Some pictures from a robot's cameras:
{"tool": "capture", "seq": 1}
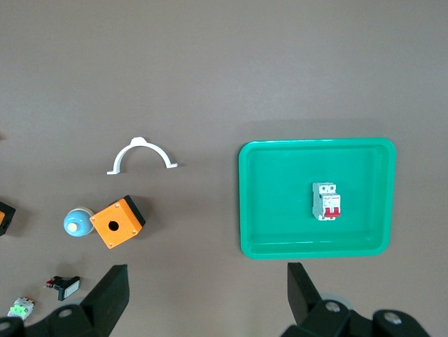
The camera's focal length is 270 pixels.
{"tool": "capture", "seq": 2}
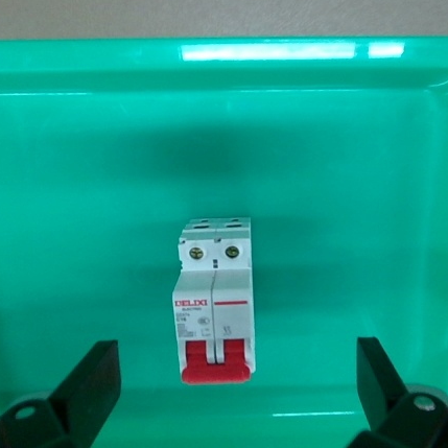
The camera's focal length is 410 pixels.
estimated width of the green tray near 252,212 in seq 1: 33 cm.
